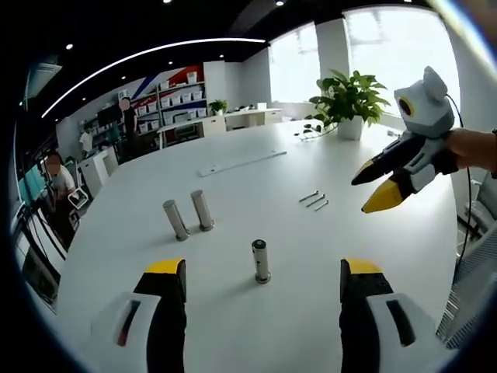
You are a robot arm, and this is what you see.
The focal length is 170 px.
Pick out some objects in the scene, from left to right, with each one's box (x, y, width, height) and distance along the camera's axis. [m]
- white storage bin: [161, 97, 10, 11]; 3.854 m
- silver metal cylinder: [163, 200, 27, 41]; 0.206 m
- white storage bin: [163, 114, 10, 11]; 4.133 m
- white storage bin: [171, 96, 10, 10]; 3.984 m
- white storage bin: [187, 71, 10, 13]; 3.920 m
- silver metal cylinder: [191, 190, 23, 42]; 0.246 m
- green potted plant: [209, 99, 19, 16]; 2.964 m
- silver metal cylinder: [252, 239, 19, 45]; 0.139 m
- green potted plant: [306, 70, 84, 70]; 0.571 m

